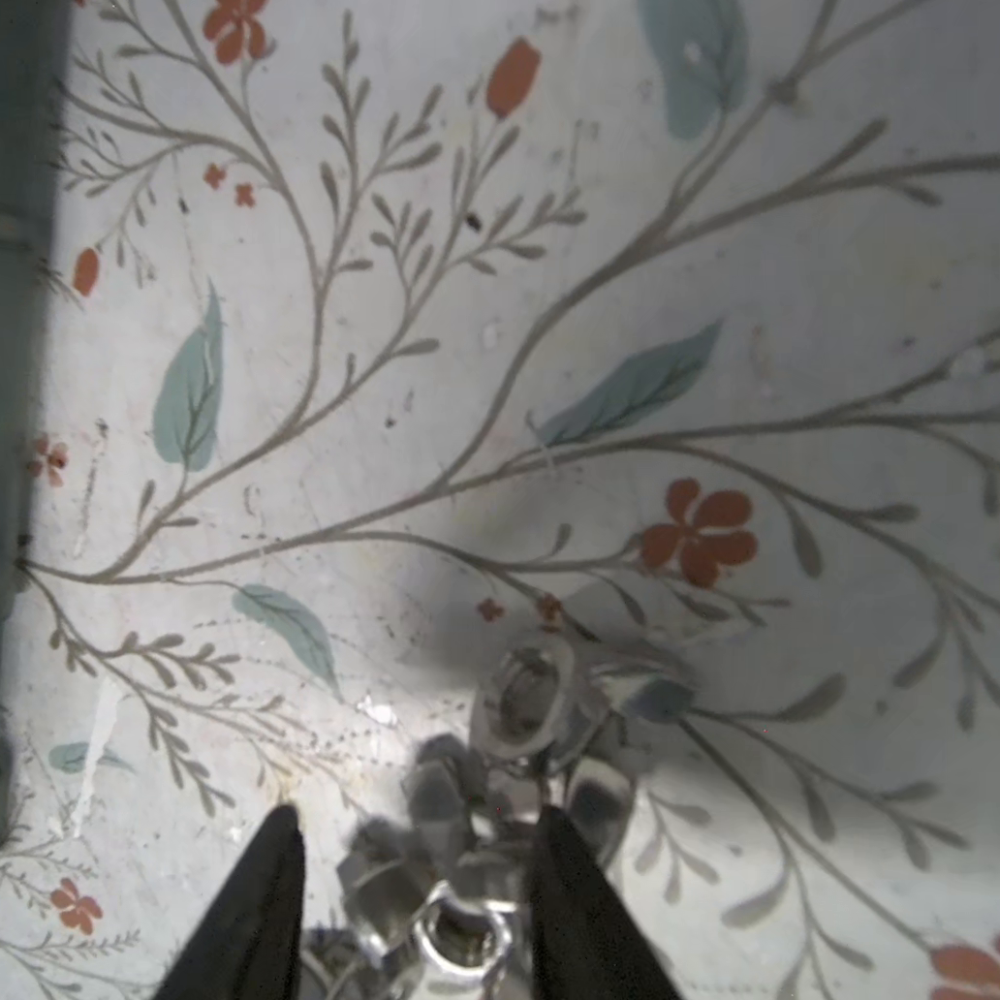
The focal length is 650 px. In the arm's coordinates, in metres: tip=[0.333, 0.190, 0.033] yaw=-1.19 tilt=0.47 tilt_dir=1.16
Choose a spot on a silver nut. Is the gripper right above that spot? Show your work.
Silver nut: pixel (350, 990)
Spot straight below the gripper: (454, 754)
Offset right in the picture: about -0.019 m
Offset up in the picture: about -0.044 m
Picture right, in the arm's axes = (cos(yaw), sin(yaw)) = (cos(-1.19), sin(-1.19)) = (0.372, -0.928)
Picture up, in the arm's axes = (-sin(yaw), cos(yaw)) = (0.928, 0.372)
Move = offset right * picture right + offset up * picture up = -0.019 * (0.372, -0.928) + (-0.044) * (0.928, 0.372) = (-0.048, 0.001) m
New position = tip + move = (0.333, 0.190) + (-0.048, 0.001) = (0.285, 0.191) m
Length of the move = sqrt((-0.048)^2 + 0.001^2) = 0.048 m
Lined up (within 0.02 m)? 0.048 >= 0.02, so no
